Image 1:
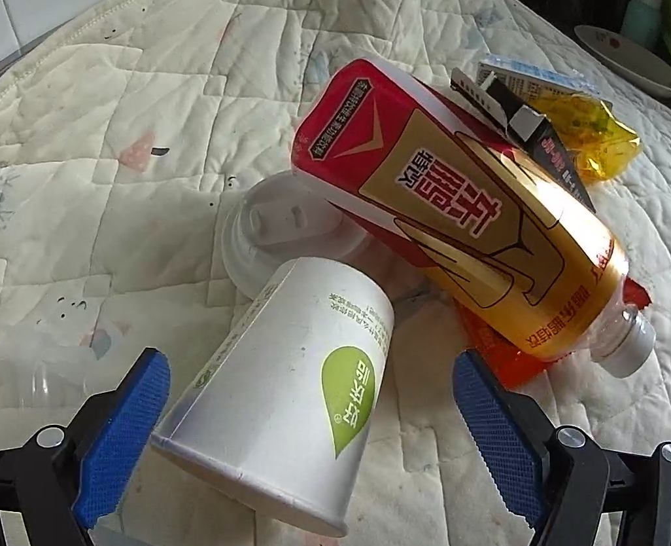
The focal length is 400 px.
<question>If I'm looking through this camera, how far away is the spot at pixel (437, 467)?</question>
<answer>150mm</answer>
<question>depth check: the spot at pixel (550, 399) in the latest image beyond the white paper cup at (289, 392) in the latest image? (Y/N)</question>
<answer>Y</answer>
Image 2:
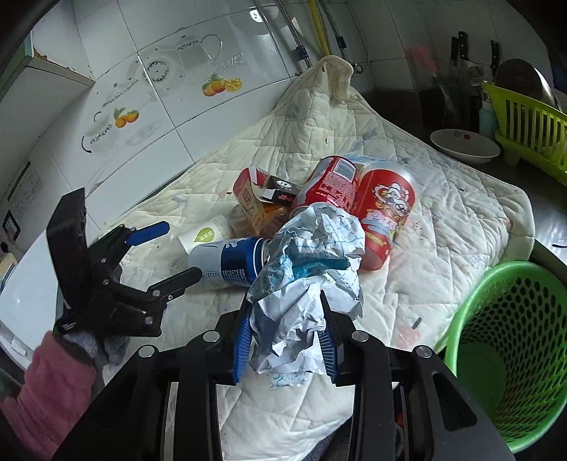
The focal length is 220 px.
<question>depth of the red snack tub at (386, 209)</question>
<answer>215mm</answer>
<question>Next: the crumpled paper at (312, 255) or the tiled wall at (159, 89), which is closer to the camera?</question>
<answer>The crumpled paper</answer>
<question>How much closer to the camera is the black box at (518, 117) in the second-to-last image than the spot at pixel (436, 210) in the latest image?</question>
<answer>118mm</answer>
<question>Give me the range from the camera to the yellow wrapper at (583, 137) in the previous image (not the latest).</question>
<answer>226mm</answer>
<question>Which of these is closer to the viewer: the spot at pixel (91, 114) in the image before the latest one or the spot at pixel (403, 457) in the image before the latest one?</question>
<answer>The spot at pixel (403, 457) in the image before the latest one</answer>
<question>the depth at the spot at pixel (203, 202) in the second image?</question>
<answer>505mm</answer>
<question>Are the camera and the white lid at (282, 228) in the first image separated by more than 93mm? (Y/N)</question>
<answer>Y</answer>
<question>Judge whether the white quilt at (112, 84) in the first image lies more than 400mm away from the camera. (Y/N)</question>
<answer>N</answer>
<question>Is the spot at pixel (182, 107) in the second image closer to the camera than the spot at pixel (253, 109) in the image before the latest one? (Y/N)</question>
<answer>N</answer>
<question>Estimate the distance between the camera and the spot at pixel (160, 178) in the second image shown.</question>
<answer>472mm</answer>
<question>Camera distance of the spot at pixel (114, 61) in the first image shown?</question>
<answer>205mm</answer>
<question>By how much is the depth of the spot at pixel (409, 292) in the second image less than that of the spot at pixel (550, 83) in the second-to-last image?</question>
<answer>36mm</answer>
